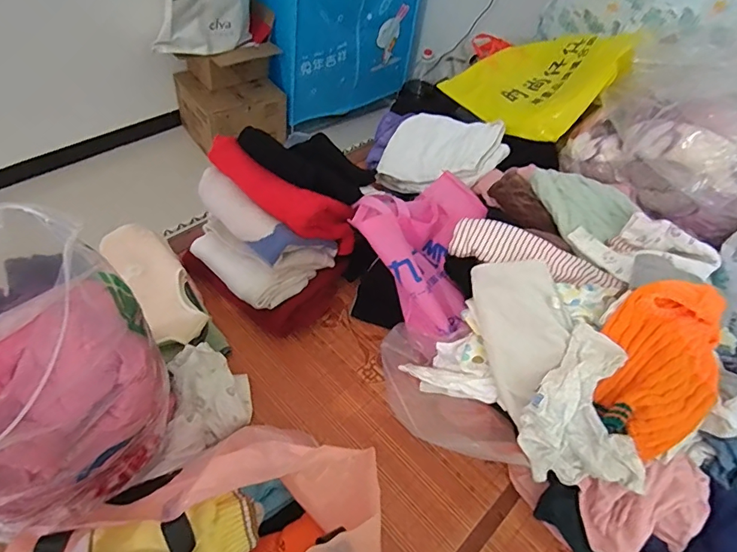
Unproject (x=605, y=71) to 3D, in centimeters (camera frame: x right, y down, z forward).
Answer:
(56.6, -49.1, 115.7)

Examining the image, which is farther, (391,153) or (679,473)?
(391,153)

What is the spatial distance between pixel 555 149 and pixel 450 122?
10.48 inches

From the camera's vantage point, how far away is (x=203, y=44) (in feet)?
5.590

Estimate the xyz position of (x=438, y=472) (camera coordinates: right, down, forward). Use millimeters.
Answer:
(119, 342, 819)

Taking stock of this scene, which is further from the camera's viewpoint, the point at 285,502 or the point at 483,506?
the point at 483,506

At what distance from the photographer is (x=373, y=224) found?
813 millimetres

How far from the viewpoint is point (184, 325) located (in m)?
0.816

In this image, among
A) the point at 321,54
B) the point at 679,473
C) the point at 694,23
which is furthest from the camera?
the point at 321,54

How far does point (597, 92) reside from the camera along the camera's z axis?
45.69 inches

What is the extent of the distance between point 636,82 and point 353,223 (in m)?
0.733

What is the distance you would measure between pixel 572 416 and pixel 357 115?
6.378 ft

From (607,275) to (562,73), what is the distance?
2.230ft

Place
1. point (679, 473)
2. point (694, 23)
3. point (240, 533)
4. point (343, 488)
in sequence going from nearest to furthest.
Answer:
1. point (240, 533)
2. point (343, 488)
3. point (679, 473)
4. point (694, 23)

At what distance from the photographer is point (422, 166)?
119.7cm

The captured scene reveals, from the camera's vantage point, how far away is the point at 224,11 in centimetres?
166.1

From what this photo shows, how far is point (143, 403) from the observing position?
0.485 metres

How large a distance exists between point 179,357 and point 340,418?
30.9cm

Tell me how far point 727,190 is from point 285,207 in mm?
820

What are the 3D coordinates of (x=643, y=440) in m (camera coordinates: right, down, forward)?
(0.397, 0.240, 0.703)

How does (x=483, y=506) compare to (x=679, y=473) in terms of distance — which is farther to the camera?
(x=483, y=506)

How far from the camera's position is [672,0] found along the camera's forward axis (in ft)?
4.046

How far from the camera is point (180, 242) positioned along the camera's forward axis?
1069 mm
